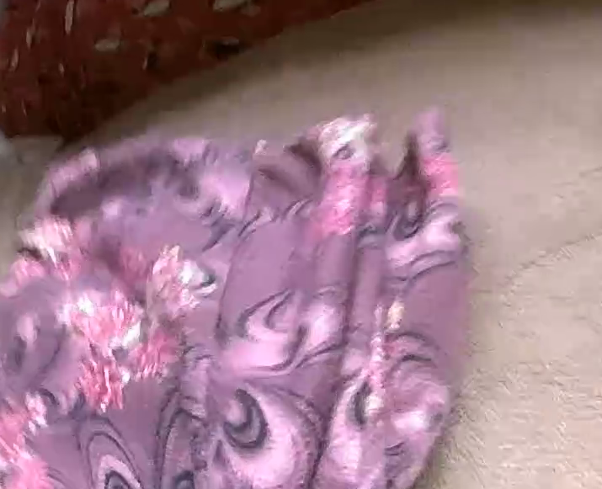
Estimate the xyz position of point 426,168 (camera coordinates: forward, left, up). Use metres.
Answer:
(0.191, -0.046, 0.030)

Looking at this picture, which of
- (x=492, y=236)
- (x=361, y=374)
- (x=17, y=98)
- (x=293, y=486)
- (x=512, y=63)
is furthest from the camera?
(x=17, y=98)

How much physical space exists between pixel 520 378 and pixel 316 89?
22.3cm

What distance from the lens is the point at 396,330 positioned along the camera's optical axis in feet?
0.484

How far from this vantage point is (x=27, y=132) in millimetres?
686

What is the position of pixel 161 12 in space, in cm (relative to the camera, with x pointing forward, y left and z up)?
(48.2, 13.4, 24.5)

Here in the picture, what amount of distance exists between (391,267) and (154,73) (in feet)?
1.568

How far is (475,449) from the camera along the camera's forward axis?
4.99 inches

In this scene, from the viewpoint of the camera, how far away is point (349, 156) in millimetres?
204

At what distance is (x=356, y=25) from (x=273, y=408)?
298 millimetres

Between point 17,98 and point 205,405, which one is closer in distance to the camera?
point 205,405

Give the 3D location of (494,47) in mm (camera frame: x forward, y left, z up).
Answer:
(244, -98, 108)

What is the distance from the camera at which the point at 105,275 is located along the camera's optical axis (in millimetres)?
225

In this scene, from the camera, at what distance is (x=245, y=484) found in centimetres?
11.8

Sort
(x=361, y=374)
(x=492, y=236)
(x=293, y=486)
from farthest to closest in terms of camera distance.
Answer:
1. (x=492, y=236)
2. (x=361, y=374)
3. (x=293, y=486)

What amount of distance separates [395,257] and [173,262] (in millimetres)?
87

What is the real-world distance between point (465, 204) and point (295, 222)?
0.062 m

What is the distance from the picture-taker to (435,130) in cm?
20.1

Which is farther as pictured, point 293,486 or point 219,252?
point 219,252

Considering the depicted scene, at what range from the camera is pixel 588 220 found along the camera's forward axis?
0.155 metres

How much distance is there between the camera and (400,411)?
0.132 metres

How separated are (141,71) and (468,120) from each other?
443 mm

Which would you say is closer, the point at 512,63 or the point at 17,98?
the point at 512,63
